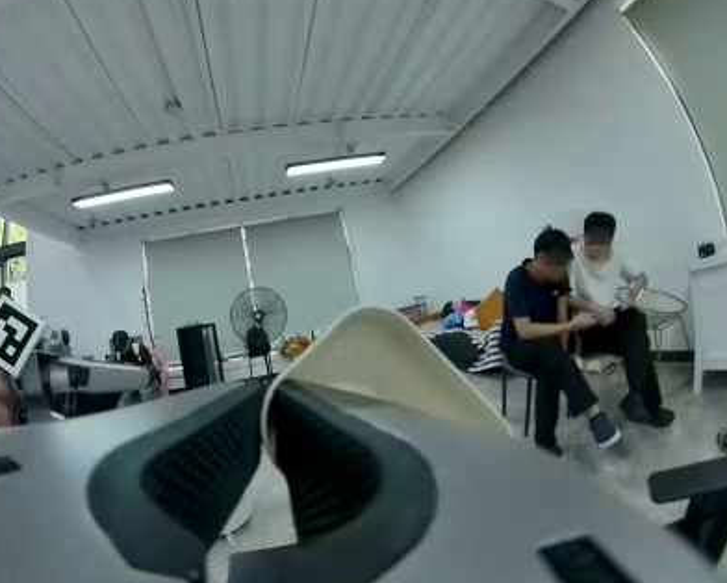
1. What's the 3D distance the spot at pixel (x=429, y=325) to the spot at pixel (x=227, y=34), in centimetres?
409.6 cm
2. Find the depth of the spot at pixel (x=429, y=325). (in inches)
165.7 in
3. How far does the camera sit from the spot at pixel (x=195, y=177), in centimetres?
293.8 cm
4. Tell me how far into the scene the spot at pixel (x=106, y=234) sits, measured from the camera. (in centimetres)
331.6 cm
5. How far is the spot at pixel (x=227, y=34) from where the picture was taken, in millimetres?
1203 mm
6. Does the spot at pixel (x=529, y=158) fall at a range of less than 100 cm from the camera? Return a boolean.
false
